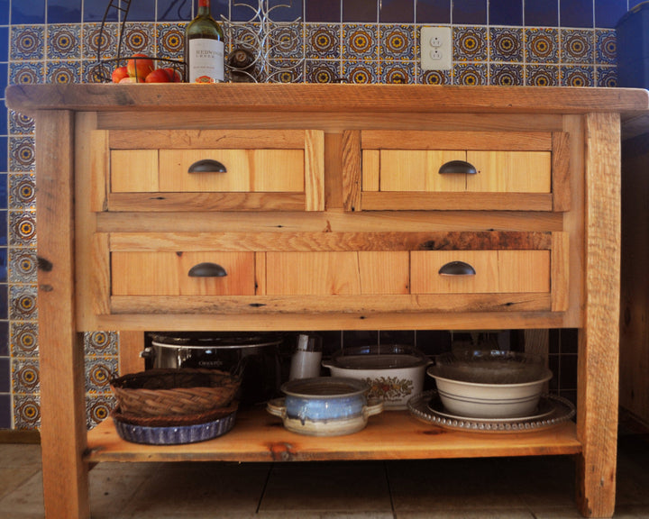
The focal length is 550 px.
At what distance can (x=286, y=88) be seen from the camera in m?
1.03

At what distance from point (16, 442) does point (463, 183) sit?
1.45 m

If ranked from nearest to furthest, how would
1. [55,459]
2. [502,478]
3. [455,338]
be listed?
[55,459] → [502,478] → [455,338]

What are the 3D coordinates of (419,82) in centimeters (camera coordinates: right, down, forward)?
(28, -51, 158)

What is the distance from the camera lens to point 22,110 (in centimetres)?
103

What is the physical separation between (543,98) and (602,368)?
53 centimetres

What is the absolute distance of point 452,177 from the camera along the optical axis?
3.49ft

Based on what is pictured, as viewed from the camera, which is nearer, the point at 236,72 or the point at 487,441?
the point at 487,441

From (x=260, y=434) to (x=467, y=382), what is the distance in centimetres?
45

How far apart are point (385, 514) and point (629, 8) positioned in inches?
60.5

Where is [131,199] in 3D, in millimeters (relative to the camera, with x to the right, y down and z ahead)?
(-368, -114, 1041)

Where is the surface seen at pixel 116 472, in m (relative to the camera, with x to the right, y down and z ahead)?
(-0.51, 0.52, 1.33)

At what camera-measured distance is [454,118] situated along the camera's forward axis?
1075mm

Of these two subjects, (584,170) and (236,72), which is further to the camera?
(236,72)

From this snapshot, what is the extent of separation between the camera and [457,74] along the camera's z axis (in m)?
1.59

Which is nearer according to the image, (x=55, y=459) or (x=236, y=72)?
(x=55, y=459)

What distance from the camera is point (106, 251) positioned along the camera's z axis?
1042 millimetres

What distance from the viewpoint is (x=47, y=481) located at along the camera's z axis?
1041 millimetres

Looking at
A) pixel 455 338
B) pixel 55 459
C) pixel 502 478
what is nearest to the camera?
pixel 55 459

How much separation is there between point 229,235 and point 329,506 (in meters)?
0.60

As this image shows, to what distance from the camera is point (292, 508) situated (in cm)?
114

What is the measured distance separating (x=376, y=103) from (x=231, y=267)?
1.37 ft

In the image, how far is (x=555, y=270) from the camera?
42.0 inches
